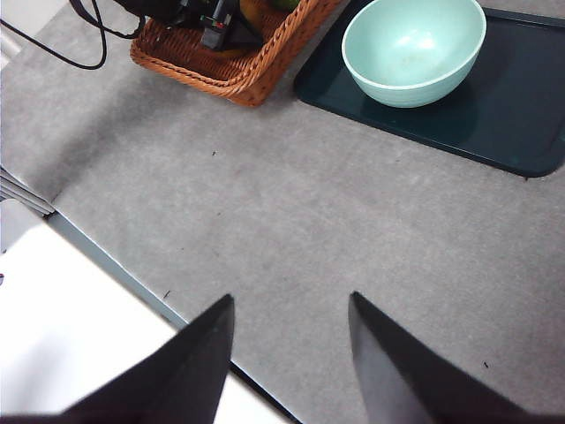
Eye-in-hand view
To reach the dark tray located at (x=500, y=119), the bowl located at (x=409, y=50) would have to move horizontally in the image, toward the right.
Vertical direction of the dark tray located at (x=500, y=119) from the bowl located at (x=409, y=50) in the frame: down
